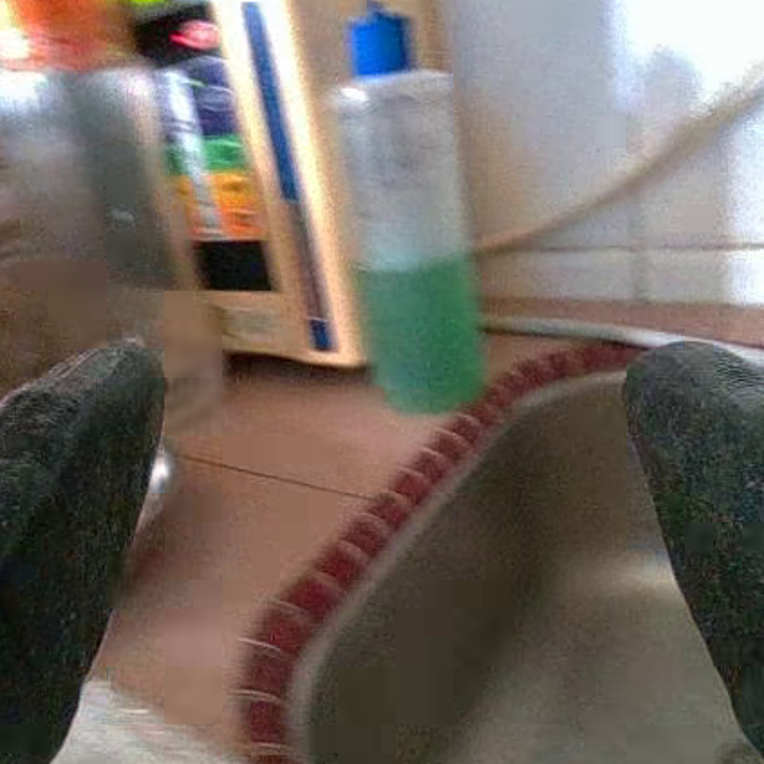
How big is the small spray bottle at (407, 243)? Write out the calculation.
Physical size ≈ 20.1 cm
Edge pixels: (381, 7), (427, 410)
Size in pixels = √((427 − 381)² + (410 − 7)²) = 406 px
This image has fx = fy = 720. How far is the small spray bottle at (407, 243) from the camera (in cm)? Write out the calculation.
Distance from the camera = focal length × physical size / size in pixels = 720 × 20.1 / 406 = 35.6 cm
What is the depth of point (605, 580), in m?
0.43
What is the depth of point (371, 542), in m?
0.30
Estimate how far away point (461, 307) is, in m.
0.37
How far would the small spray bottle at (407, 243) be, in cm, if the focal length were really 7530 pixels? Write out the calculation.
Distance from the camera = focal length × physical size / size in pixels = 7530 × 20.1 / 406 = 372.8 cm
